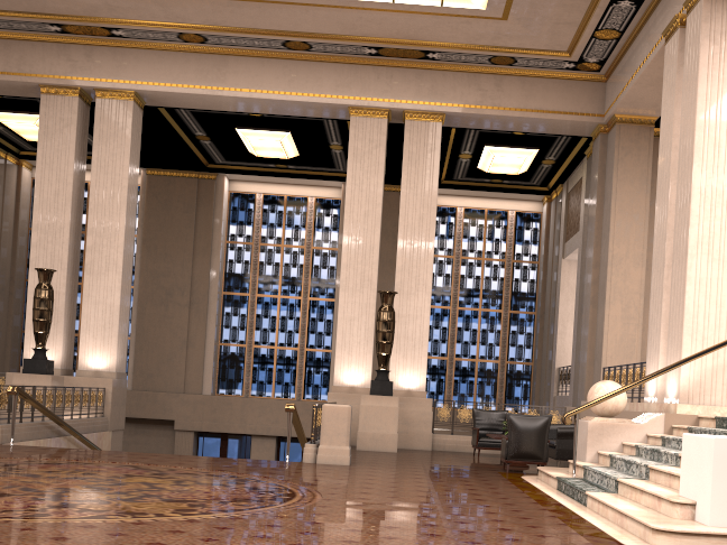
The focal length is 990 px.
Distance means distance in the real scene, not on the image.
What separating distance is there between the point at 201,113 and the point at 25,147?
21.7ft

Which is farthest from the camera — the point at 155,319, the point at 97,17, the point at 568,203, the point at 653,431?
the point at 155,319

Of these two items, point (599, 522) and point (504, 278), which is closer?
point (599, 522)

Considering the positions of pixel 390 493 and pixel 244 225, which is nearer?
pixel 390 493

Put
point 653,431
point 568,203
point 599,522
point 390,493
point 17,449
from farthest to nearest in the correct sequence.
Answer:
1. point 568,203
2. point 17,449
3. point 653,431
4. point 390,493
5. point 599,522

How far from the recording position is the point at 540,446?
13.4 meters

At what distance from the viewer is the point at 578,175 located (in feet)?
73.3

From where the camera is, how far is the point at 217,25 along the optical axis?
719 inches

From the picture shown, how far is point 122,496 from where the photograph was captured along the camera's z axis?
8.27 meters

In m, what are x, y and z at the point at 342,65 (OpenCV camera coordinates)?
(-0.37, -3.83, 19.08)

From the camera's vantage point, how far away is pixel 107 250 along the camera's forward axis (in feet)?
62.2

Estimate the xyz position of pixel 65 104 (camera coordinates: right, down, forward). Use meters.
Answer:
(-5.54, -3.08, 19.33)

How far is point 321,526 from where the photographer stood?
23.0 feet

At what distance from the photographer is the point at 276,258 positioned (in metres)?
26.3

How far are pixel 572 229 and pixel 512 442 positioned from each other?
1013 centimetres

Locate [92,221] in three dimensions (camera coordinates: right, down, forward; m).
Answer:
(-5.04, -0.92, 19.04)

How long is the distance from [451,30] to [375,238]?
3.95 meters

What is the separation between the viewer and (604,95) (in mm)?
18853

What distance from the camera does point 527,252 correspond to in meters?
26.1

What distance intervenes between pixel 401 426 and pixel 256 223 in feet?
32.5

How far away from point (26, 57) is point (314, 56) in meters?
5.32

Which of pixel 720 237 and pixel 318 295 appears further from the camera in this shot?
pixel 318 295

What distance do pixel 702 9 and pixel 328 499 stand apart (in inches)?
312
